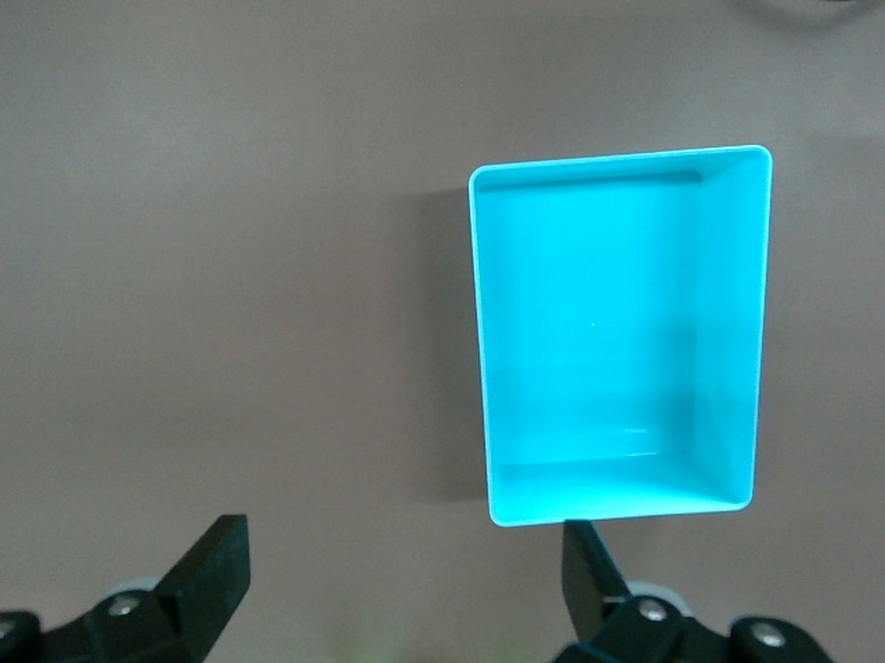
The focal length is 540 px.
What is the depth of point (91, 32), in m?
0.496
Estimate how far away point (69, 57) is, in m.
0.500
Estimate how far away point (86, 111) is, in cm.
51.1
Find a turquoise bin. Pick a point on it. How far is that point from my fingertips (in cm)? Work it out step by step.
Where the fingertips would meet: at (410, 528), depth ≈ 16.4 cm
Turquoise bin: at (618, 265), depth ≈ 54.1 cm
Ahead = object depth - fingertip depth = 54.1 - 16.4 = 37.7 cm
Right of the fingertips ≈ 18.6 cm
Down from the fingertips ≈ -12.9 cm
Straight-line distance = sqrt(ahead^2 + right^2 + down^2) = sqrt(37.7^2 + 18.6^2 + (-12.9)^2) = 44.0 cm
